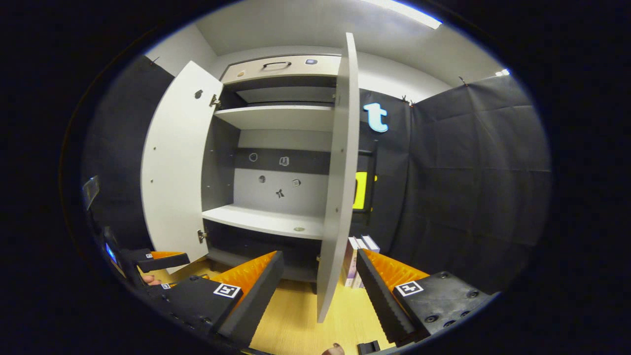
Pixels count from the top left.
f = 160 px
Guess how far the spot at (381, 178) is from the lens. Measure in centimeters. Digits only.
101.4
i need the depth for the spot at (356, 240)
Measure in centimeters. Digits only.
63.5
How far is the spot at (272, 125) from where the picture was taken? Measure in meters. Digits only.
0.642
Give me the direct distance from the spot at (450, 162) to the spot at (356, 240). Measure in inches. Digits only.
30.0
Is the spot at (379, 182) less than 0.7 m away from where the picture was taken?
No
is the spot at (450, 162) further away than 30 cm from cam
Yes
